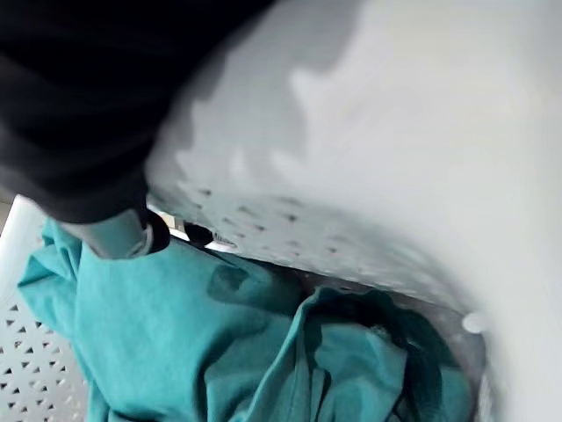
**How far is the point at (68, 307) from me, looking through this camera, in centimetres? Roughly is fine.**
17 centimetres

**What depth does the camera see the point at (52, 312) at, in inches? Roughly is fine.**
7 inches

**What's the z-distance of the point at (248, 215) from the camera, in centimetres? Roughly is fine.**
7 centimetres

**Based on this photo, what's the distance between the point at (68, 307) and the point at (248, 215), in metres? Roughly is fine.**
0.16 metres

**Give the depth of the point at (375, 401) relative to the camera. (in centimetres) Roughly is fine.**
11 centimetres

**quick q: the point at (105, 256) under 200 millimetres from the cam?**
Yes

